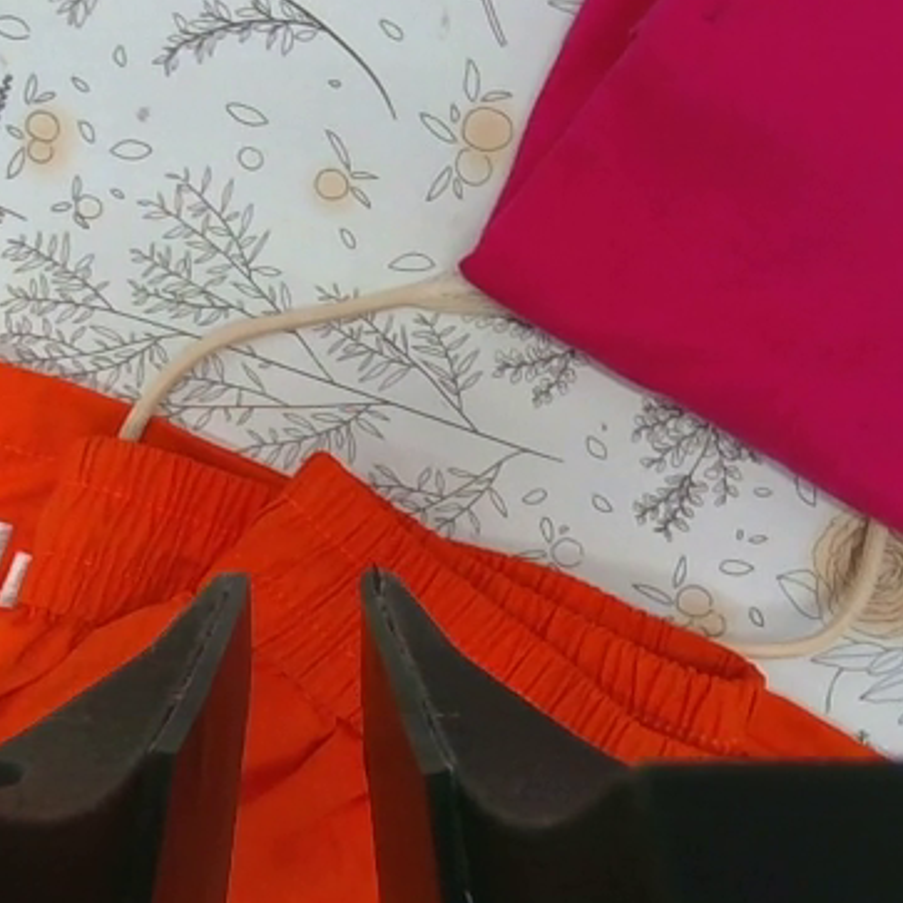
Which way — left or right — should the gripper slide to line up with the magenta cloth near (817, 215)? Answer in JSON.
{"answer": "right"}
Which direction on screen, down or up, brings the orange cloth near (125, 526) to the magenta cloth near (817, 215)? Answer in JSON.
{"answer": "up"}
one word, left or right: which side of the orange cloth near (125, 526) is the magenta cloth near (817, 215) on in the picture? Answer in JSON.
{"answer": "right"}
